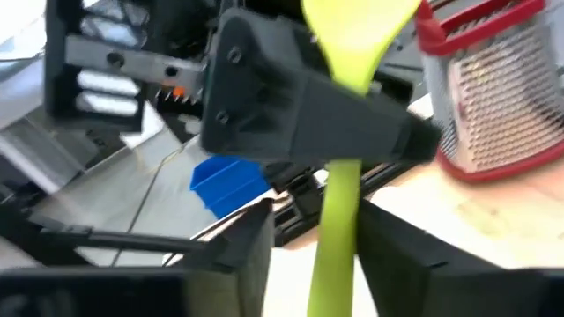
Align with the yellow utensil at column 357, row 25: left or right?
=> right
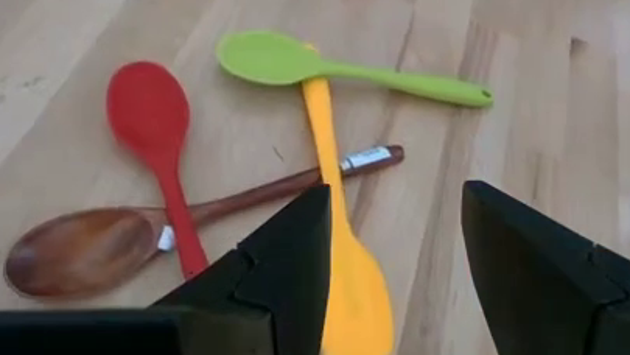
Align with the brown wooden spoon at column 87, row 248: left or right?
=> left
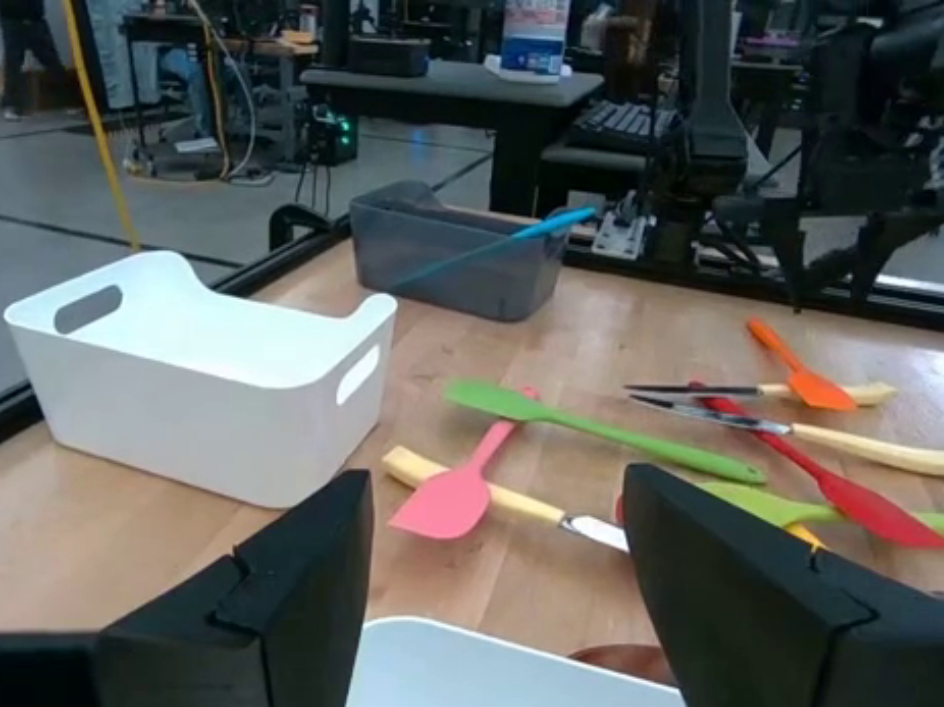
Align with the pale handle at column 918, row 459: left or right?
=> right
